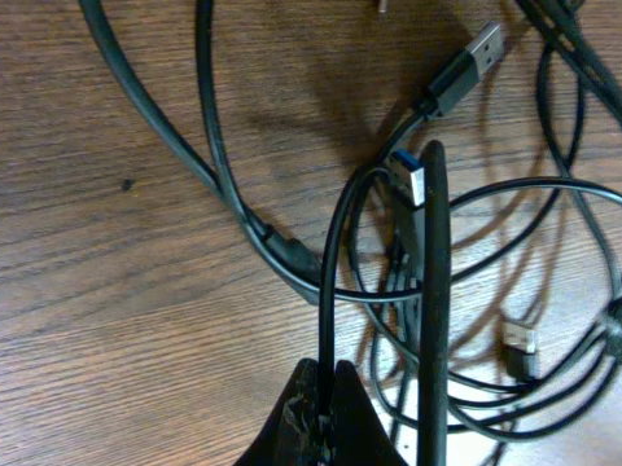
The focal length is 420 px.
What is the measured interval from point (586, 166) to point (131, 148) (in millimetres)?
176

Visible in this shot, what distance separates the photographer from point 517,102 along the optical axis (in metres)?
0.15

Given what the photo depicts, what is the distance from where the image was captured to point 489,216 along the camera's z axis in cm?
16.2

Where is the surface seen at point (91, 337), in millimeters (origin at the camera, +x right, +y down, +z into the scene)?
(-63, 30, 125)

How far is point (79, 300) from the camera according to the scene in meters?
0.12

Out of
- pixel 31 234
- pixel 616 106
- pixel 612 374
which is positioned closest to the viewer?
pixel 31 234

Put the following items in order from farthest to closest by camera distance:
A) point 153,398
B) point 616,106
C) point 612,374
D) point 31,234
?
point 612,374, point 616,106, point 153,398, point 31,234

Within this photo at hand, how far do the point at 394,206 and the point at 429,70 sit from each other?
0.05m

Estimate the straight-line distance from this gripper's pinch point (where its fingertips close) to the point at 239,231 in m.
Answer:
0.06

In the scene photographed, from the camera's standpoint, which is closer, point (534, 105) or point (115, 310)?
point (115, 310)

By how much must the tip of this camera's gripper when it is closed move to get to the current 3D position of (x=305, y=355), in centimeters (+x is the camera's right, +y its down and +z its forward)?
(-0.7, 1.0, 5.7)

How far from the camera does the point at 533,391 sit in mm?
196

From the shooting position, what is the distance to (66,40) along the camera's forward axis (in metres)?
0.10

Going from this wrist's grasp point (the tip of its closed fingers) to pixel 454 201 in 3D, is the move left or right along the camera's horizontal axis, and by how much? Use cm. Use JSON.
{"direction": "right", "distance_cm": 4.8}

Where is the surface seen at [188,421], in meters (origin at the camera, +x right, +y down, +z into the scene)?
(-0.041, 0.063, 0.143)

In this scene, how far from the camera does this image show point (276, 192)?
0.429 ft

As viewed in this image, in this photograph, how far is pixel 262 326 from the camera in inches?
5.61

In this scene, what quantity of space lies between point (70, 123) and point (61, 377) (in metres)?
0.07

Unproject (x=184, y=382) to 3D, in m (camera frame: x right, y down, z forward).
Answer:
(-0.041, 0.049, 0.139)

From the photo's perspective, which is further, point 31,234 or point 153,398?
point 153,398

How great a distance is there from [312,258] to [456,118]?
70mm

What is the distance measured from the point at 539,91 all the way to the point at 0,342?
0.19 metres

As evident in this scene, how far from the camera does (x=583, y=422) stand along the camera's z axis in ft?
0.76

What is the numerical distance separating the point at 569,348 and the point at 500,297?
65 millimetres

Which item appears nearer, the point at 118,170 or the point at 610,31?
the point at 118,170

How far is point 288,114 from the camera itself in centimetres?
12.5

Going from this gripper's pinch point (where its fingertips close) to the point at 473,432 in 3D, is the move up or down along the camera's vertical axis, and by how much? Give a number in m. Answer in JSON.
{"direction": "down", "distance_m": 0.063}
